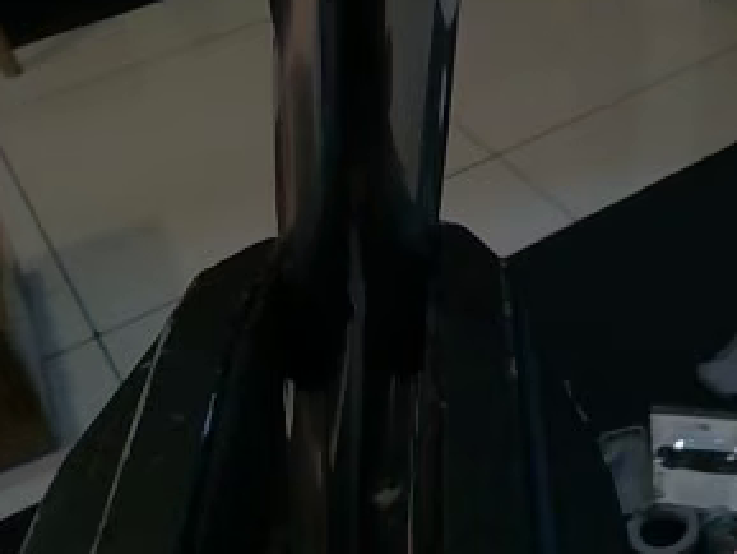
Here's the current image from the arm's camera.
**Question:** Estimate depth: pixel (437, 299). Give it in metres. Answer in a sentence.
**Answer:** In this image, the depth of pixel (437, 299) is roughly 0.085 m.

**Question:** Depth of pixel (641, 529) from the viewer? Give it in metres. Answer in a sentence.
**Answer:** The camera is separated from pixel (641, 529) by 0.867 m.

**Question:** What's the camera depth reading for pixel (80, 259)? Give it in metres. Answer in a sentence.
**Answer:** The depth of pixel (80, 259) is 1.208 m.

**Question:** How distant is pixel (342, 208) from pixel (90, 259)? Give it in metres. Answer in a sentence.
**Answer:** distance from pixel (90, 259) to pixel (342, 208) is roughly 1.162 m

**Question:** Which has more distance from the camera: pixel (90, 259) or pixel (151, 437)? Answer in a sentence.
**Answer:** Of the pair pixel (151, 437) and pixel (90, 259), the one farther out is pixel (90, 259).

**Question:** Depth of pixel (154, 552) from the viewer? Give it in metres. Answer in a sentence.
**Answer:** The depth of pixel (154, 552) is 0.069 m.

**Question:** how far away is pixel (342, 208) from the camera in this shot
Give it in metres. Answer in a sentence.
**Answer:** The depth of pixel (342, 208) is 0.087 m.

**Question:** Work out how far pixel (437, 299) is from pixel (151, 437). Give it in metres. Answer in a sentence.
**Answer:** Measured in 3D, the distance from pixel (437, 299) to pixel (151, 437) is 0.025 m.

